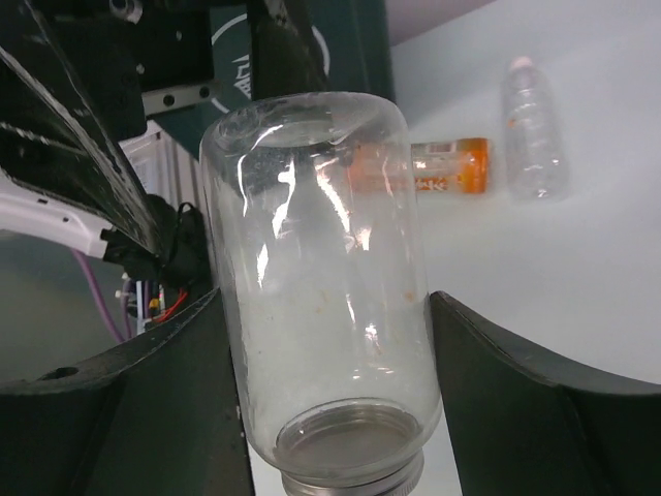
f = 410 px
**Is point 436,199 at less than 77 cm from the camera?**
Yes.

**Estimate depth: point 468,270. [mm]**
457

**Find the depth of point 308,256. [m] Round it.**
0.12

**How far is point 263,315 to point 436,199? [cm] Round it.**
42

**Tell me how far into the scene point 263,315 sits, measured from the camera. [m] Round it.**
0.13

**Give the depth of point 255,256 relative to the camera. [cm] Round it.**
12

